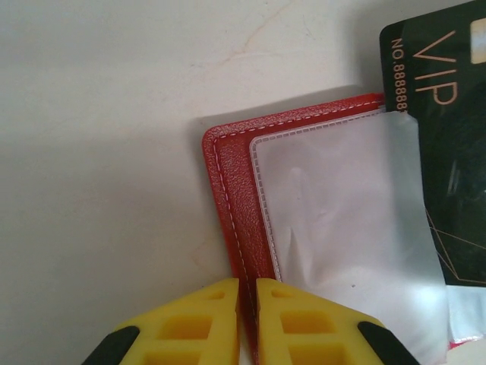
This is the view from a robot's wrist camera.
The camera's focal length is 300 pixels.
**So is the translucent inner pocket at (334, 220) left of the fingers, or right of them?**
right

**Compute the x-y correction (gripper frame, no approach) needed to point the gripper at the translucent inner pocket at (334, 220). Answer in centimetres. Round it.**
3 to the right; 2 up

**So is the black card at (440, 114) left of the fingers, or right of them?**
right

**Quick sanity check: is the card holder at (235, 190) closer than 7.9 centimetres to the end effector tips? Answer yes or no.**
yes

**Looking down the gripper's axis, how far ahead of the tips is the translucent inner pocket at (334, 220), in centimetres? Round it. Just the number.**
1

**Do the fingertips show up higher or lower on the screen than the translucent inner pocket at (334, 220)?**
lower

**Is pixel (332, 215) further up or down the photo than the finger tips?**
up

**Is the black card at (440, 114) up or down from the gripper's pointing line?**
up

